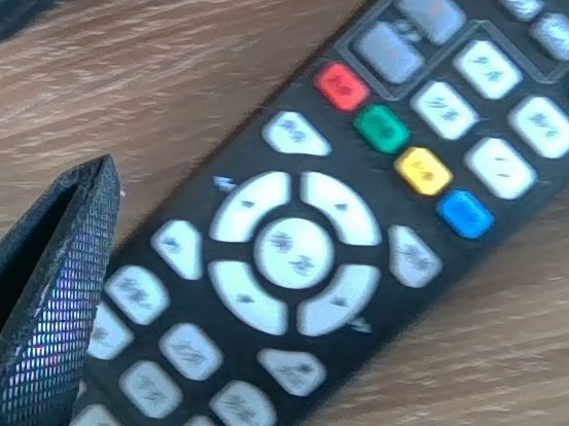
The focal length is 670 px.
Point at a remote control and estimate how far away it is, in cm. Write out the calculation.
Position in the image: (439, 119)
Opposite edges: (216, 151), (393, 336)
Span in the image = √((393 - 216)² + (336 - 151)²) = 256 px
Physical span ≈ 5.0 cm
Distance from the camera = focal length · physical span / span in the image = 670 · 5.0 / 256 = 13.1 cm
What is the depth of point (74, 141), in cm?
15.1
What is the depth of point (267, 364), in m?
0.131
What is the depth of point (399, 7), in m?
0.127
